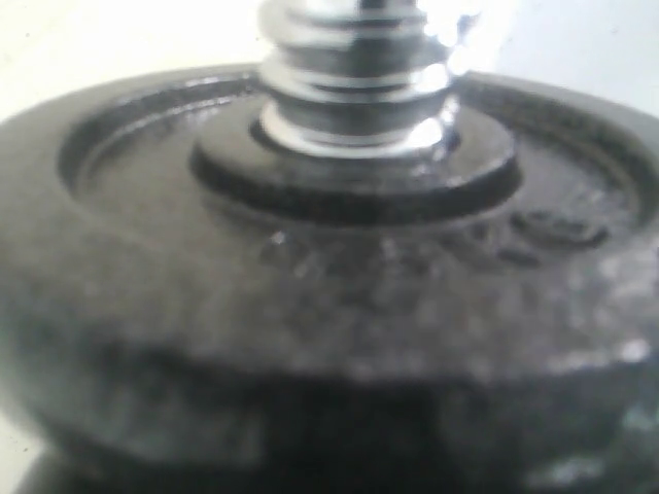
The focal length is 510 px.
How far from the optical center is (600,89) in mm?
203

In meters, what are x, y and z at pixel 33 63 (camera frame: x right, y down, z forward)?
(-0.092, -0.050, 0.160)

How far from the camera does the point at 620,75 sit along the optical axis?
204 mm

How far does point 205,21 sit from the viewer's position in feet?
0.556

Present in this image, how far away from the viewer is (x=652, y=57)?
204mm

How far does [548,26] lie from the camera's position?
19.3 cm

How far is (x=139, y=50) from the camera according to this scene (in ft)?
0.551

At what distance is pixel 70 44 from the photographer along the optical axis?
0.531 feet

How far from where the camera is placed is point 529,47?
0.193m

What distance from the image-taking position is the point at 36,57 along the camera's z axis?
16.0 cm
